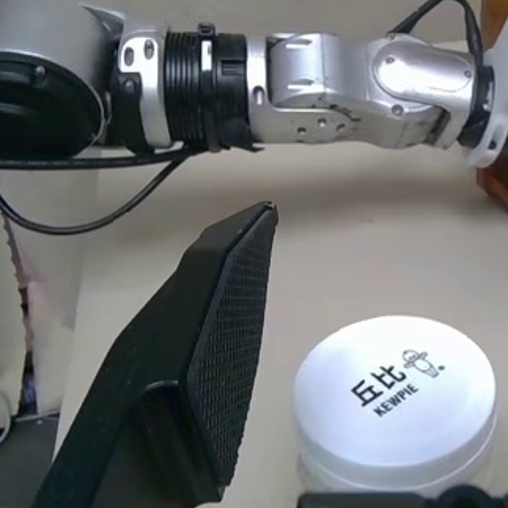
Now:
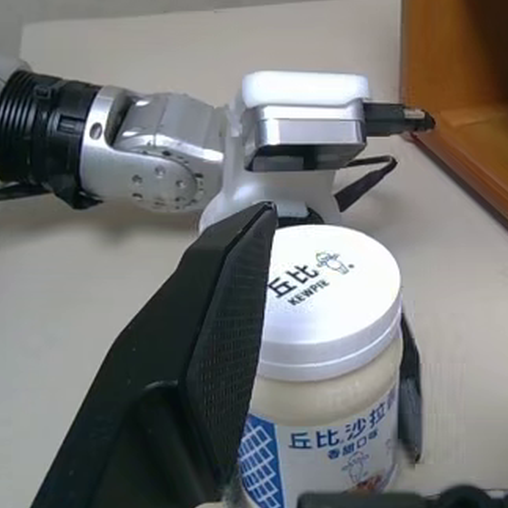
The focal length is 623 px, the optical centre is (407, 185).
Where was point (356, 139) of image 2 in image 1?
moved
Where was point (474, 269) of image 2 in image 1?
out of view
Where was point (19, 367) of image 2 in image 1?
hidden
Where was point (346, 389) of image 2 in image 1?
hidden
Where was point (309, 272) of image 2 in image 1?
[393, 374]
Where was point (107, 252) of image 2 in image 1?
hidden
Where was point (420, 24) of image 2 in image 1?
hidden
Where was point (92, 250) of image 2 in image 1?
hidden
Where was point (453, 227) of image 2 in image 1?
out of view
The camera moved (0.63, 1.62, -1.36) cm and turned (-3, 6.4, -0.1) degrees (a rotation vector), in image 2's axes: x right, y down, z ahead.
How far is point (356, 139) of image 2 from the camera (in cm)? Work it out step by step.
In image 1: it moved, so can't triangulate
Depth by eye ~ 21.7 cm
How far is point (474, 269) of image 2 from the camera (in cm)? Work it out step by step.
In image 1: out of view, so can't triangulate
Depth by eye ~ 32.9 cm
